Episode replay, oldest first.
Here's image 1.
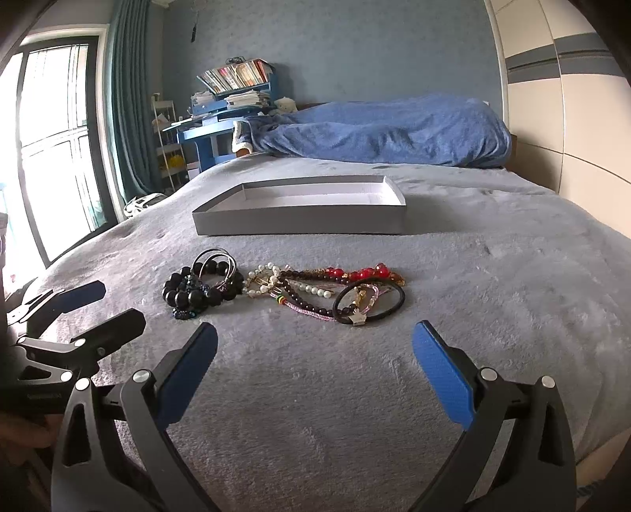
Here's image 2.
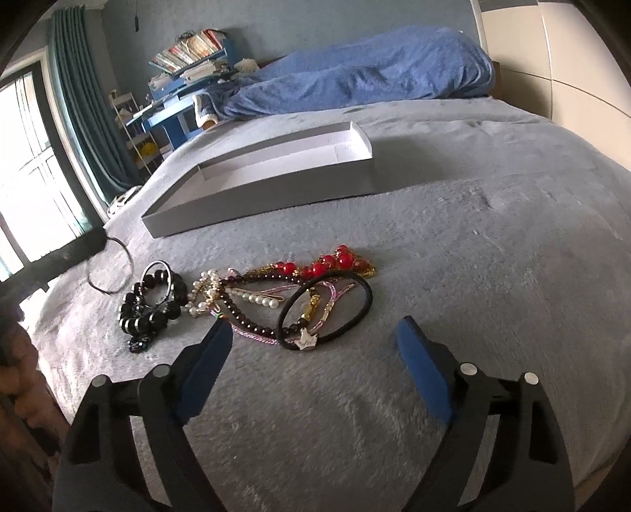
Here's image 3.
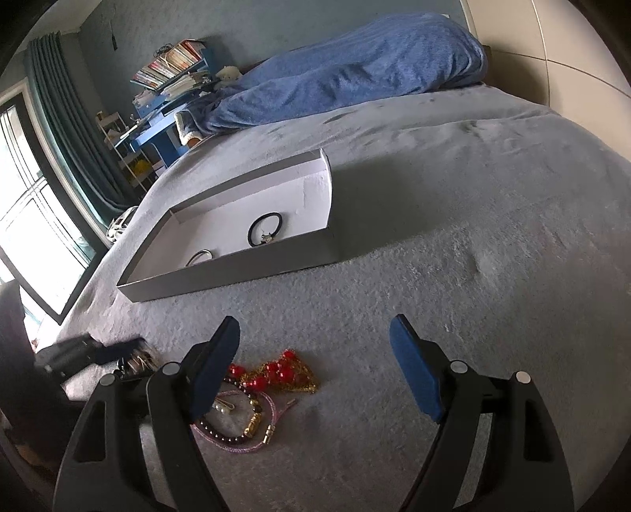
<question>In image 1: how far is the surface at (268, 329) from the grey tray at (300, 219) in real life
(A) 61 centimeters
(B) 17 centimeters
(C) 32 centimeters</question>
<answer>B</answer>
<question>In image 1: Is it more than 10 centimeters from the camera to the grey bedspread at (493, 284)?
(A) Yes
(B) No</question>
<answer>A</answer>
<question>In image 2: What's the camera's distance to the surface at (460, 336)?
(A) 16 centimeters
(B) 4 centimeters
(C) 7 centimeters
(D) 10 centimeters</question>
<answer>D</answer>
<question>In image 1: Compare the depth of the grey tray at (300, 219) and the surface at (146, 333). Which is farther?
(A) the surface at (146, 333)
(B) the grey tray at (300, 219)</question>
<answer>B</answer>
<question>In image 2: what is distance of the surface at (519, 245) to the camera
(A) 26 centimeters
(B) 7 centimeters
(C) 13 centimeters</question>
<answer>C</answer>
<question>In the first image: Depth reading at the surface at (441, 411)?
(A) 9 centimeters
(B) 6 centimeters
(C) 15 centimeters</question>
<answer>A</answer>
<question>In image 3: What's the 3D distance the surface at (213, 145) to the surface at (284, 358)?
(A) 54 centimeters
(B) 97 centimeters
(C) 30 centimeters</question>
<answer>B</answer>
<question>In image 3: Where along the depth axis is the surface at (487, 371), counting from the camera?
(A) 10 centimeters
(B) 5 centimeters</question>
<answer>A</answer>
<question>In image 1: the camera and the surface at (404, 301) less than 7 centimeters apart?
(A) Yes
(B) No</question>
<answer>B</answer>
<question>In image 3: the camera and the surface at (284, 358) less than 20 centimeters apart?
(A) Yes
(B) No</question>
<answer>A</answer>
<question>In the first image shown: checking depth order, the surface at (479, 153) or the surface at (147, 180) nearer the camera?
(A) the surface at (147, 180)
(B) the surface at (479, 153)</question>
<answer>B</answer>
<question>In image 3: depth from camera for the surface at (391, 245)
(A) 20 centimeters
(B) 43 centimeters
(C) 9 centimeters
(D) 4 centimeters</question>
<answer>A</answer>
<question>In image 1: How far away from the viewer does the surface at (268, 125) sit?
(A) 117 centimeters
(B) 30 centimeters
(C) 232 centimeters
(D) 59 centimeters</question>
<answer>A</answer>
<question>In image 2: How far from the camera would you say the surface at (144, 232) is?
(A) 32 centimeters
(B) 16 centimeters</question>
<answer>A</answer>
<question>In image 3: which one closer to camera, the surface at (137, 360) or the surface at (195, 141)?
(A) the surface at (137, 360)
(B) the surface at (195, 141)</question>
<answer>A</answer>
